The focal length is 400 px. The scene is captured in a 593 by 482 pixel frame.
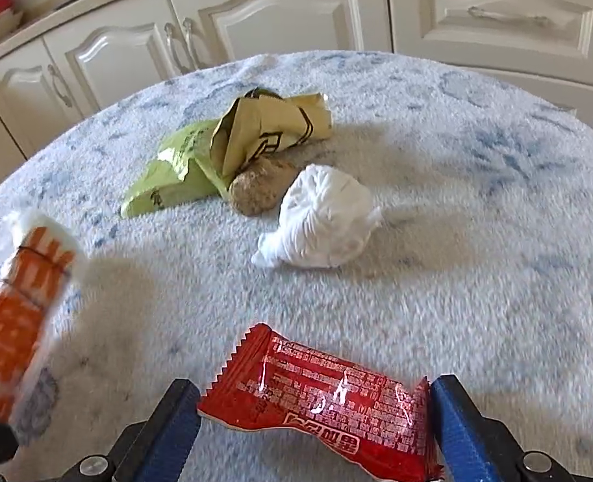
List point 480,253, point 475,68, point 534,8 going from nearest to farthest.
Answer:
point 480,253
point 534,8
point 475,68

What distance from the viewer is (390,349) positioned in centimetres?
12.6

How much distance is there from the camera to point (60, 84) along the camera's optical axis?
848 mm

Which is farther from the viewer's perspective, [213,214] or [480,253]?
[213,214]

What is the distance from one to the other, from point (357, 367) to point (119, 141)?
24.6 centimetres

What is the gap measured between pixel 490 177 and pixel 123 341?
0.18 meters

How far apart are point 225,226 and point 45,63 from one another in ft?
3.21

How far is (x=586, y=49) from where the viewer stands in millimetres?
479

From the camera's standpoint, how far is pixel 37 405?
0.14 metres

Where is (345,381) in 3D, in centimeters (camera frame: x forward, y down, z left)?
(10.7, 3.9, -1.4)

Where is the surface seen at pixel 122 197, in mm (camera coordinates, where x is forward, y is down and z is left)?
(221, -27, 102)

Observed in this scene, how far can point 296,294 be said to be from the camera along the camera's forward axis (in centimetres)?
14.9

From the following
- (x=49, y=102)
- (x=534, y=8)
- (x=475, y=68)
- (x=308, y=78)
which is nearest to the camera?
(x=308, y=78)

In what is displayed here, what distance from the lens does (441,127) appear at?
201mm

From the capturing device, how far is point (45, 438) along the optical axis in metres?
0.13

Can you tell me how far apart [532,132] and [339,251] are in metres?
0.14

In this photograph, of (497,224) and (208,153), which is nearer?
(497,224)

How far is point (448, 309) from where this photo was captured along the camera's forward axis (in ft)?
0.43

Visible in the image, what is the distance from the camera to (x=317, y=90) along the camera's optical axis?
25.1cm

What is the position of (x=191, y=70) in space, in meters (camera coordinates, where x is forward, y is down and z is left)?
(0.752, -0.352, 0.214)

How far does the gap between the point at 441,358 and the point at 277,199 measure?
0.332 ft

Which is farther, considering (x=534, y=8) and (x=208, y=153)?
(x=534, y=8)

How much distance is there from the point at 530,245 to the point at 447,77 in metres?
0.15
